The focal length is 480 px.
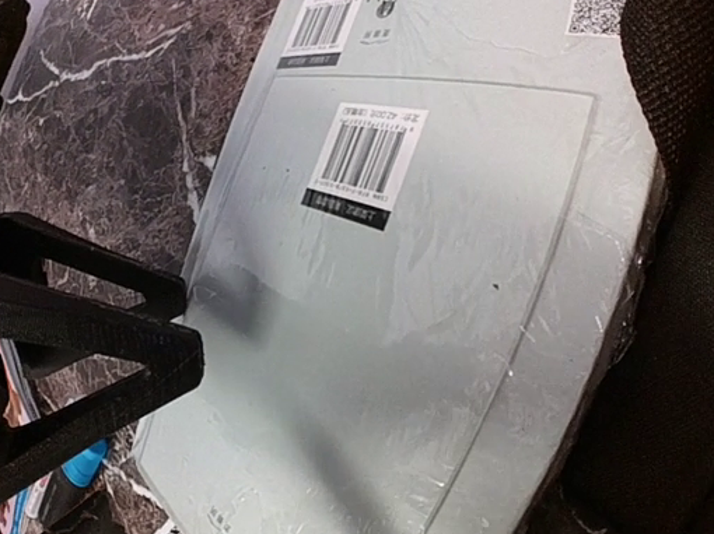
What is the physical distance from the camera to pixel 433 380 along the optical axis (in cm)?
10.7

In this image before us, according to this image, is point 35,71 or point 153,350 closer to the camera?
point 153,350

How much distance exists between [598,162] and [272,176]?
0.345ft

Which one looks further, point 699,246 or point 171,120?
point 171,120

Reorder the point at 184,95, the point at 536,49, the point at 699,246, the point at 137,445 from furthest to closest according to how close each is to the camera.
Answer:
the point at 184,95
the point at 137,445
the point at 536,49
the point at 699,246

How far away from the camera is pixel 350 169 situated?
0.14m

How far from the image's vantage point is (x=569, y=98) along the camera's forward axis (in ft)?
0.32

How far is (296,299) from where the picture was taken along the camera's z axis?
141 mm

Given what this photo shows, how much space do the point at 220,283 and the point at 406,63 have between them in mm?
99

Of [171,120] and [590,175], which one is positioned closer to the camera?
[590,175]

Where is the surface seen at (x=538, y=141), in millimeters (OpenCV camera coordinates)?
(41, -28, 100)

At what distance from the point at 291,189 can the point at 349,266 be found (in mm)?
37

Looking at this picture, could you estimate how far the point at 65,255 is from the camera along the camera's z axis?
0.15m

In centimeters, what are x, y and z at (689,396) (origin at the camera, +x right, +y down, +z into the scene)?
(6.6, 2.5, 7.7)

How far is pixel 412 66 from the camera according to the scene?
0.422ft

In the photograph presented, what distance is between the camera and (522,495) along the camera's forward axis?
0.09m

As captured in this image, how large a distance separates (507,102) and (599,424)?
75 mm

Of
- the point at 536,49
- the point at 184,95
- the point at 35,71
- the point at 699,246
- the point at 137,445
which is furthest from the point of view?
the point at 35,71

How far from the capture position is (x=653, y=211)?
3.26 inches

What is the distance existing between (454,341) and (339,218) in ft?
0.17

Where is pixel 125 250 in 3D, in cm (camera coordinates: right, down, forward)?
(-11.9, -0.9, 22.7)

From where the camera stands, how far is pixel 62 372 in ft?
0.81

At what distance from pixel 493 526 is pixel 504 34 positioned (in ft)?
0.39
